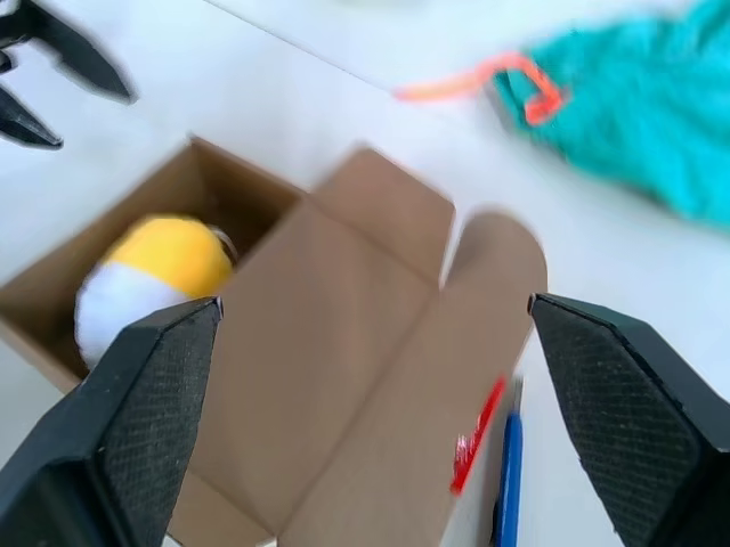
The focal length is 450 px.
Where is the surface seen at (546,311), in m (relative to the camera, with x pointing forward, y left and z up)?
(0.096, -0.040, -0.008)

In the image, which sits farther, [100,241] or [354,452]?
[100,241]

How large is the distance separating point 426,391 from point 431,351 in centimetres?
1.8

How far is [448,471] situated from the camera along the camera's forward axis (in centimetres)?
16.7

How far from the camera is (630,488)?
0.068 meters

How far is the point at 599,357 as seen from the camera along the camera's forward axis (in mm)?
75

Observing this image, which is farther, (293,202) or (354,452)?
(293,202)

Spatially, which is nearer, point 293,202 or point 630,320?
point 630,320

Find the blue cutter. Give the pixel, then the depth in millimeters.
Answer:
(508,480), 212 millimeters

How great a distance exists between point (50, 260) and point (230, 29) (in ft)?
1.075

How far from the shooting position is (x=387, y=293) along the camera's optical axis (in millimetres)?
208

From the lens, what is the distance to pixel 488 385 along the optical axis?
186 mm

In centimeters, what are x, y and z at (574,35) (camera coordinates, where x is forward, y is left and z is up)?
(41.3, -19.8, 22.0)

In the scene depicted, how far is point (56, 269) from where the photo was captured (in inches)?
8.36

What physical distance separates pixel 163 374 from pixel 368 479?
11.5 centimetres

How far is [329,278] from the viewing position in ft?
0.680

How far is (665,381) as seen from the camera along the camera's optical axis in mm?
62

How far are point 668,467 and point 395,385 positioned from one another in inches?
5.07
